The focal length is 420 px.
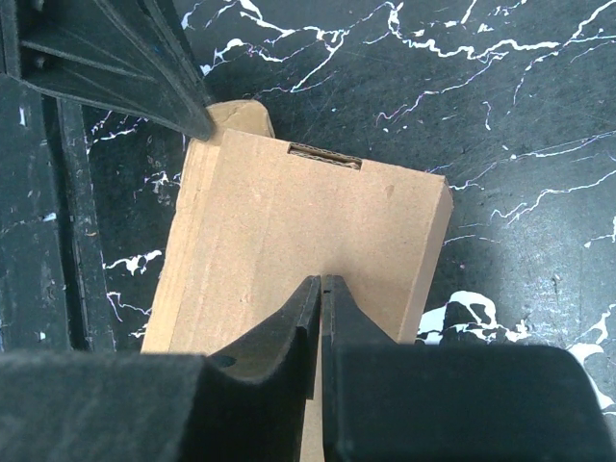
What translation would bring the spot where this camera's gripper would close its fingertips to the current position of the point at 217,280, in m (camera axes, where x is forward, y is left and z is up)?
(0.021, 0.041, -0.001)

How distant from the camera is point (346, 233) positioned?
0.149 m

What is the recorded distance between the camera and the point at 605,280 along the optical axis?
0.159 m

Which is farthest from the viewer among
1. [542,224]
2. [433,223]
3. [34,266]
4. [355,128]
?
[34,266]

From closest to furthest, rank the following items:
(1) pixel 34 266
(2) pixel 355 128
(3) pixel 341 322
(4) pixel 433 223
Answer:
(3) pixel 341 322 → (4) pixel 433 223 → (2) pixel 355 128 → (1) pixel 34 266

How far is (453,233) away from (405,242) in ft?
0.179

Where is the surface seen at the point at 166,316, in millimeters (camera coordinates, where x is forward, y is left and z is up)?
(186, 61, -37)

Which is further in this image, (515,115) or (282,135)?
(282,135)

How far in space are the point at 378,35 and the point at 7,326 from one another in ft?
0.985

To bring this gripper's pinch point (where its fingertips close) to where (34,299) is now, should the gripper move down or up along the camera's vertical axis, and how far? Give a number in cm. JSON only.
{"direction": "down", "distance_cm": 2.6}

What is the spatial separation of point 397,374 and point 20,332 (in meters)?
0.330

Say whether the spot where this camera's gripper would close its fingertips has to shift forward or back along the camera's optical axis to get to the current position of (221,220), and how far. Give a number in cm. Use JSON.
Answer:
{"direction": "forward", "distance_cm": 2.1}

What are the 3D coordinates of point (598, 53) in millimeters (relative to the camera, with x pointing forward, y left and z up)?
(165, -122, 75)

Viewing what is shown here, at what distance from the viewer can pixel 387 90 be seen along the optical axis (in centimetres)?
20.0

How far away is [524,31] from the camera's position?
17.7cm

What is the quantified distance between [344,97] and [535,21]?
0.092m

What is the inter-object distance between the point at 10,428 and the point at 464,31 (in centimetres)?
21.1

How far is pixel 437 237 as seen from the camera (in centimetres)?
14.7

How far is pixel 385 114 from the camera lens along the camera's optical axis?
7.87 inches

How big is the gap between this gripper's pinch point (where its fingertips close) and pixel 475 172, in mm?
90

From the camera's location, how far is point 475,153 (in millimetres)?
182

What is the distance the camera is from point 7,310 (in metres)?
0.296

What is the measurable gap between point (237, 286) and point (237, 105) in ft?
0.290

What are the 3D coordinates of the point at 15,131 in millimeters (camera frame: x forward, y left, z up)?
(304, 201, 69)

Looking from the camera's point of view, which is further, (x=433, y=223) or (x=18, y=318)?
(x=18, y=318)

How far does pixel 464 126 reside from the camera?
18.5cm

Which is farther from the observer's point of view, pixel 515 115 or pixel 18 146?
pixel 18 146
